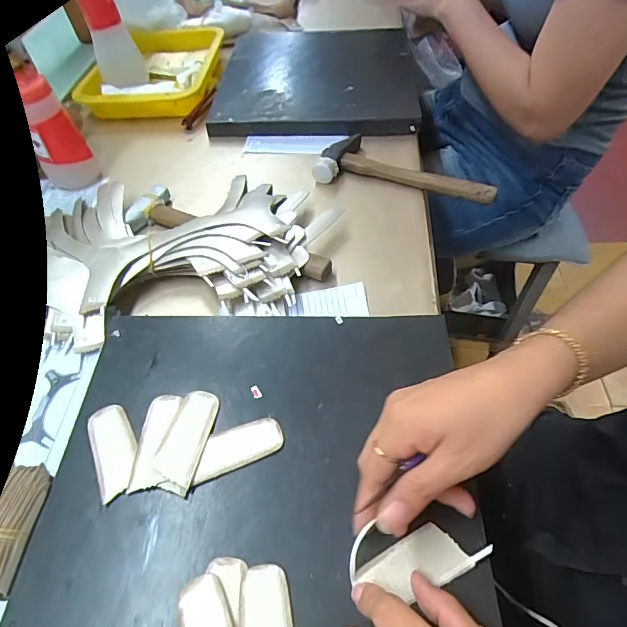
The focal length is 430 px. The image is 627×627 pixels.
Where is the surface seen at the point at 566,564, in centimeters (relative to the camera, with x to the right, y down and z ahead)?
(19.0, 18.9, 32.4)

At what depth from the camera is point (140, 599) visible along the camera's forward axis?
26.9cm

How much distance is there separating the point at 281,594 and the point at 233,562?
0.118 ft

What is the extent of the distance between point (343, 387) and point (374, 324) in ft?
0.229

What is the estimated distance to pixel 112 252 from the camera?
17.13 inches

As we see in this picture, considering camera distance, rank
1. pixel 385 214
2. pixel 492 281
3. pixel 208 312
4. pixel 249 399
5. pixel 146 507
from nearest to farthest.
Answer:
pixel 146 507, pixel 249 399, pixel 208 312, pixel 385 214, pixel 492 281

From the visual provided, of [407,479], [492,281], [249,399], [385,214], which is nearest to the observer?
[407,479]

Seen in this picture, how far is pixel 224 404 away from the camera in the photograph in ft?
1.127

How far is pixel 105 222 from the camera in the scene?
48.5 cm

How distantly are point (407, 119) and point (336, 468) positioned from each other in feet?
1.538

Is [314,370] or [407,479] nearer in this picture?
[407,479]

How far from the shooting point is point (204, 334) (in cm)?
38.3

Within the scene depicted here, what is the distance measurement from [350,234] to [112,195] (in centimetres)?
28.7

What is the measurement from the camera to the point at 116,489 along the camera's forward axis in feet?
1.005

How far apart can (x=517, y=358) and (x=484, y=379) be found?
0.088ft

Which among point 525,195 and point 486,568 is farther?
point 525,195

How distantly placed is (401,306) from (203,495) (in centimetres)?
24.6

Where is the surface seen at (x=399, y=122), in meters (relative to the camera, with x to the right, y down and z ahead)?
(0.117, -0.257, 0.582)

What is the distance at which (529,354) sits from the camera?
26.3cm

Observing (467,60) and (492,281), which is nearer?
(467,60)

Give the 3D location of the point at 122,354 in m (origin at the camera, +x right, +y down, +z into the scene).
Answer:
(-0.167, 0.036, 0.377)

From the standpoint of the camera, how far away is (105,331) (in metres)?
0.403

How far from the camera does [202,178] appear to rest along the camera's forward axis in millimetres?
558
